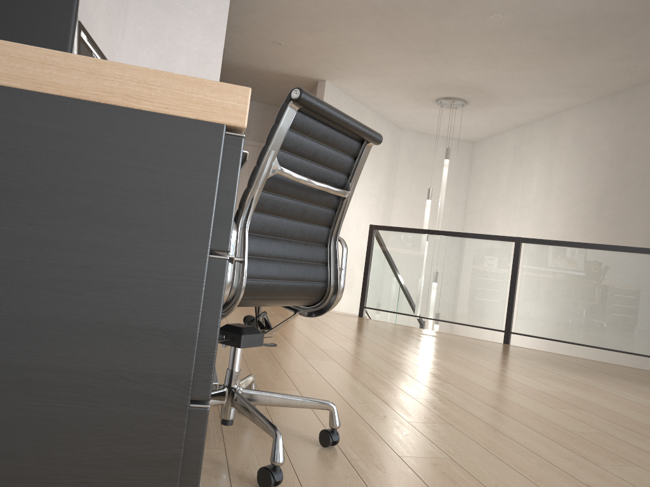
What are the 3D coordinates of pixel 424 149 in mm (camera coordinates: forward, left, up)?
(8753, -1545, 1466)

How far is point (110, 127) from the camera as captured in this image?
1.77 ft

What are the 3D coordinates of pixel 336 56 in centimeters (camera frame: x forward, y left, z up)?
(590, -12, 197)

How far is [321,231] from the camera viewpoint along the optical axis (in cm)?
175

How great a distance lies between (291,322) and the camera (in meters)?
4.82

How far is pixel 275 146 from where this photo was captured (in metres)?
1.40

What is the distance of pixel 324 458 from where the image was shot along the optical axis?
1658 millimetres

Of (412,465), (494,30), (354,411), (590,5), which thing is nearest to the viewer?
(412,465)

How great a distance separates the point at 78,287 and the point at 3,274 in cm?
7

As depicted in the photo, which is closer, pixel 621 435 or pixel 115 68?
pixel 115 68

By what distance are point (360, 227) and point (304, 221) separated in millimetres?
6187

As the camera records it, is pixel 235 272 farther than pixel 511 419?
No

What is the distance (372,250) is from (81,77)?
558cm

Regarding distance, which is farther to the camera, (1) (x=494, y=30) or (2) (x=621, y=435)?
(1) (x=494, y=30)

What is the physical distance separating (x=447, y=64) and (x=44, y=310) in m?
5.75

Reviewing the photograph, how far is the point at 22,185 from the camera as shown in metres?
0.52

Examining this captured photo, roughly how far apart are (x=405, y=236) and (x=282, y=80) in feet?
8.63

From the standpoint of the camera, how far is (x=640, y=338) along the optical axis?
4.68 meters

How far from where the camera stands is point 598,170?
6056 millimetres

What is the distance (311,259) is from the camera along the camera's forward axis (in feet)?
5.63

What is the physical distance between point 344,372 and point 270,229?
1.62 meters

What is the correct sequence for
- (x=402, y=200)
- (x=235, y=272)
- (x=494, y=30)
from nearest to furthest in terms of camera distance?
(x=235, y=272), (x=494, y=30), (x=402, y=200)

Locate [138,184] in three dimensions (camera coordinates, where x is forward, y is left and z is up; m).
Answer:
(0.55, 0.18, 0.06)
